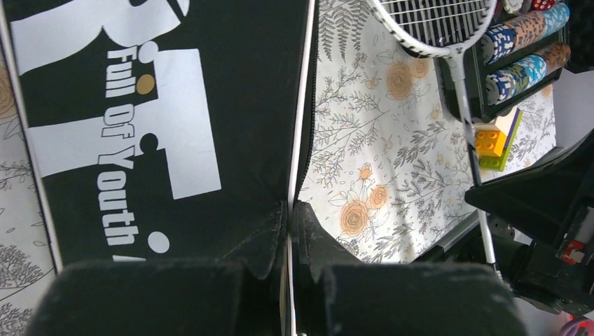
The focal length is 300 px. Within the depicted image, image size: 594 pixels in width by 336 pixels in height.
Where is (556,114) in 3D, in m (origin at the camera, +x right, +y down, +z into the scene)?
(0.489, -0.108, 0.564)

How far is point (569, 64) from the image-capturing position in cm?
43.9

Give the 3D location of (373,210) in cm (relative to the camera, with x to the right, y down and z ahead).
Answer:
(9.1, 4.7, 36.3)

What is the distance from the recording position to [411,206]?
39.5cm

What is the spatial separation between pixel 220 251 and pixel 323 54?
0.228m

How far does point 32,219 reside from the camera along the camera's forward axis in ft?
0.684

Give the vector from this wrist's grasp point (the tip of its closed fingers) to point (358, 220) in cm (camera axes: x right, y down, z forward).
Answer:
(7.3, 3.9, 20.5)

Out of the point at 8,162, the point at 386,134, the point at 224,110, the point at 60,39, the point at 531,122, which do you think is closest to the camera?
the point at 224,110

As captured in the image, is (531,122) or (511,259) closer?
(511,259)

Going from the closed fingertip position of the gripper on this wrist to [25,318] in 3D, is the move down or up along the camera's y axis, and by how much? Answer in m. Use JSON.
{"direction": "down", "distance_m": 0.086}

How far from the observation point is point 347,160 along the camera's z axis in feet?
1.100

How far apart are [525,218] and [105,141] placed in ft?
1.023

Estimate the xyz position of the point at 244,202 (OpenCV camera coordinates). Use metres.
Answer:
(-0.027, 0.016, 0.152)

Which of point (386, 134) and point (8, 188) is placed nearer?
point (8, 188)

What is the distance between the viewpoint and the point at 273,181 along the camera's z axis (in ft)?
0.485

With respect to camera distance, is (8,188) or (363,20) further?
(363,20)

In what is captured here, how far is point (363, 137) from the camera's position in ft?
1.124

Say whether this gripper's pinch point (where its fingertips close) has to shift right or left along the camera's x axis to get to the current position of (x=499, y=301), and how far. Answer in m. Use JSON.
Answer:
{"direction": "right", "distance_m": 0.023}

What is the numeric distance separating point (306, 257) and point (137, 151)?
0.423 feet

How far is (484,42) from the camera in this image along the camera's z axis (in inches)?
13.35

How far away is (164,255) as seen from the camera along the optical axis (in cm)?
16.4

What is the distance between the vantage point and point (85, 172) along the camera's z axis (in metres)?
0.174

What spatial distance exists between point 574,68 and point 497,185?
1.098 feet

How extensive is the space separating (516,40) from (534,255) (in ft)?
0.870

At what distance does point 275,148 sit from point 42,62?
0.158 meters

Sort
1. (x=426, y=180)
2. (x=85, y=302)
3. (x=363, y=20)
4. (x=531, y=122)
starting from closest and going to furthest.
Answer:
1. (x=85, y=302)
2. (x=363, y=20)
3. (x=426, y=180)
4. (x=531, y=122)

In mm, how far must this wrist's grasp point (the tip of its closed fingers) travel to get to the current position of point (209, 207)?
44
